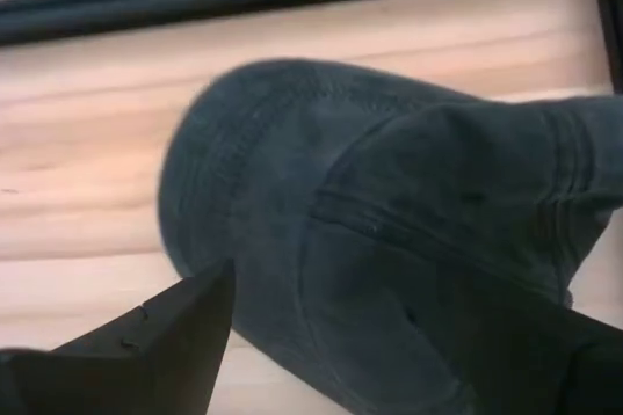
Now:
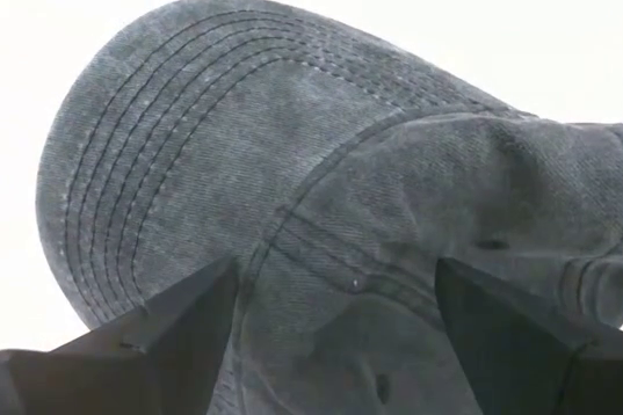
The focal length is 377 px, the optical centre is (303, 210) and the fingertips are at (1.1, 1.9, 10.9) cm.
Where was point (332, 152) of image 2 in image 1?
[346, 148]
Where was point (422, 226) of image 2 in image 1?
[415, 184]
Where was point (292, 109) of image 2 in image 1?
[316, 125]
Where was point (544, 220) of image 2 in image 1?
[501, 174]
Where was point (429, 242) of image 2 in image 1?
[422, 195]
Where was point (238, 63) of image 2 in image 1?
[274, 102]
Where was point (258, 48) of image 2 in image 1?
[286, 90]
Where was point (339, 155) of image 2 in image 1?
[351, 149]
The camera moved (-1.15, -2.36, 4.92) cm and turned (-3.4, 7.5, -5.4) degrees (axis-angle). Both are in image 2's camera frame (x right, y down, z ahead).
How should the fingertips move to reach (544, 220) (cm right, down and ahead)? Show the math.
In image 1: (501, 174)
Lens distortion: small
Without the rotation = (501, 174) rotated by (3.4, -7.5, 5.4) degrees = (446, 170)
Disparity in x = 446 - 544 = -98 px
Pixels from centre = 446 - 303 = 143 px
Depth = (focal length * move right - pixels from centre * move ahead) / disparity = (377 * (-1.15) - 143 * 4.92) / (-98) = (-433.55 - 703.56) / (-98) = -1137.11 / (-98) = 11.6 cm
Right of the camera = (x - centre x) * depth / focal length = (544 - 303) * 11.6 / 377 = 7.4 cm
Down from the camera = (y - centre y) * depth / focal length = (220 - 210) * 11.6 / 377 = 0.3 cm
Offset = (right, down, depth) - fingertips = (7.4, 0.3, 11.6) - (1.1, 1.9, 10.9) = (6.3, -1.6, 0.7) cm
Is that point where the fingertips would close? no
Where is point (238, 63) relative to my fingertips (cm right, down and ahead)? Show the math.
In image 1: (274, 102)
Lens distortion: small
Without the rotation = (274, 102) rotated by (3.4, -7.5, 5.4) degrees = (234, 71)
Disparity in y = 71 - 63 = 8 px, too small to triangulate
Depth by eye: about 11.2 cm
Right of the camera = (x - centre x) * depth / focal length = (238 - 303) * 11.2 / 377 = -1.9 cm
Down from the camera = (y - centre y) * depth / focal length = (63 - 210) * 11.2 / 377 = -4.4 cm
Offset = (right, down, depth) - fingertips = (-1.9, -4.4, 11.2) - (1.1, 1.9, 10.9) = (-3.0, -6.3, 0.3) cm
Is that point where the fingertips would close? no
